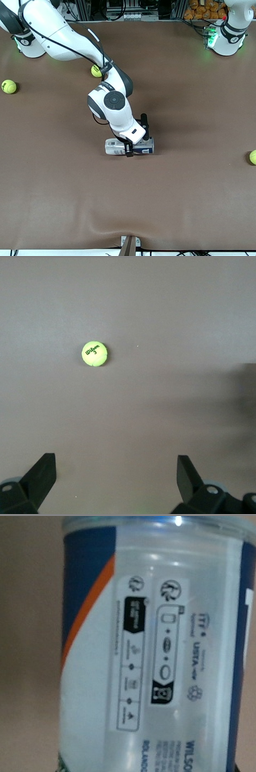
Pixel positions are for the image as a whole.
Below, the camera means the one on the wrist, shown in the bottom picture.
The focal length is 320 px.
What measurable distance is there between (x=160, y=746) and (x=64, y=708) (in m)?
0.034

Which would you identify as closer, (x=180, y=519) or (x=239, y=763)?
(x=180, y=519)

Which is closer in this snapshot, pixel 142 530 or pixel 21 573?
pixel 142 530

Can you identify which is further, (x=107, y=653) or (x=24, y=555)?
(x=24, y=555)

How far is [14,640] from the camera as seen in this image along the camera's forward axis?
0.193 meters

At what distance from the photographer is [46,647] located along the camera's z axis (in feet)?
0.635

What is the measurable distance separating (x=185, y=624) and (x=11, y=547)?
13.8cm

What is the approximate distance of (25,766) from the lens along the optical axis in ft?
0.634

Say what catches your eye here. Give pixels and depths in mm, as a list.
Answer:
- tennis can [162,653]: 94 mm

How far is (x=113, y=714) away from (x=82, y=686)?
1.3 cm

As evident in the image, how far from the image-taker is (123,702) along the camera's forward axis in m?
0.097

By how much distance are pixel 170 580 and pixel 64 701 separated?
5.2 cm

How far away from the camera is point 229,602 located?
9.7 centimetres

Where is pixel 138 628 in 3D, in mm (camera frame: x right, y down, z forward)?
(3, -5, 94)

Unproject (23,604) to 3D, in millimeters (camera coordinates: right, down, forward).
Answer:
(-60, -23, 193)

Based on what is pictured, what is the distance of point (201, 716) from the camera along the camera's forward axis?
0.318 ft

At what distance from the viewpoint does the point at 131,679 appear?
96mm

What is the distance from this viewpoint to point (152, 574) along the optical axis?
93 millimetres
